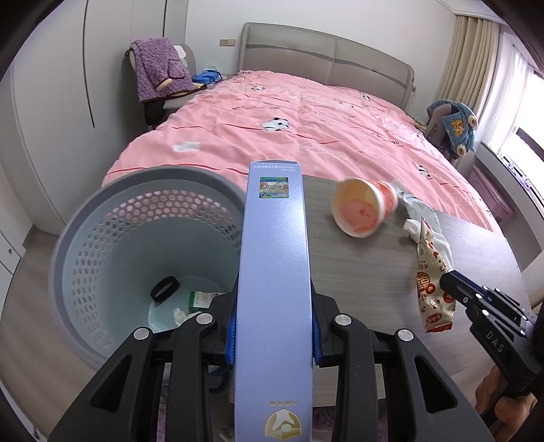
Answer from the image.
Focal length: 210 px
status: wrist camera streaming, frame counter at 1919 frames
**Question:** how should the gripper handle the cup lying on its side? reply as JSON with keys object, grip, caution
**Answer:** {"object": "cup", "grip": "light pinch across the side walls", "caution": "it may roll or crush, so close slowly"}

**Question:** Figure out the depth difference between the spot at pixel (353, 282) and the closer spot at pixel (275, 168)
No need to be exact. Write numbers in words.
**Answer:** Nine centimetres.

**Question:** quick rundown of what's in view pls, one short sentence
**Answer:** A tall lilac box, a grey round bin, a tipped cup and a crumpled wrapper are in front of a pink-quilted bed.

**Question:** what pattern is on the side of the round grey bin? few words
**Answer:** rows of small holes

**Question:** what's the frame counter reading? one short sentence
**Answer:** The frame counter is at 1919 frames.

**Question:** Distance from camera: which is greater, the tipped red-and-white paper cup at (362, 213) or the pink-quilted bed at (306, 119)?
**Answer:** The pink-quilted bed.

